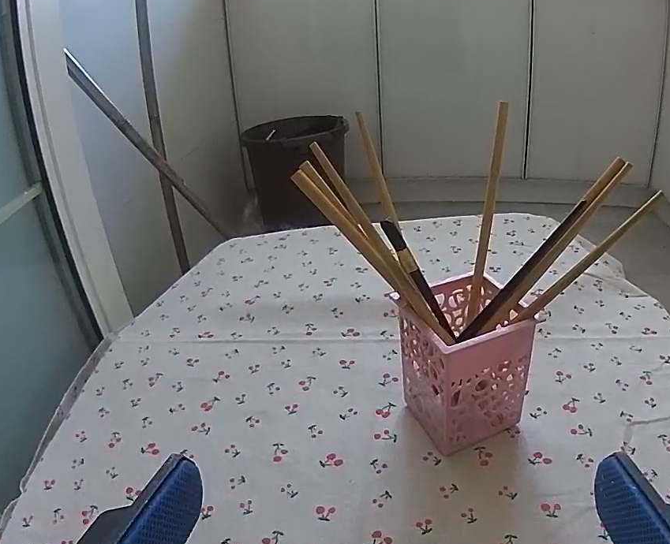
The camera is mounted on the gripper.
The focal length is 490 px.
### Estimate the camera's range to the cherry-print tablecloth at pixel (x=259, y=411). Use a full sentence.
Looking through the camera, the cherry-print tablecloth at pixel (x=259, y=411) is about 38.9 cm away.

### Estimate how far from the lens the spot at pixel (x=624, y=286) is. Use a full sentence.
The estimated depth of the spot at pixel (x=624, y=286) from the camera is 48.9 cm.

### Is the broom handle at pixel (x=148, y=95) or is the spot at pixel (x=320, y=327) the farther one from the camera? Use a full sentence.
Of the broom handle at pixel (x=148, y=95) and the spot at pixel (x=320, y=327), the more distant from the viewpoint is the broom handle at pixel (x=148, y=95).

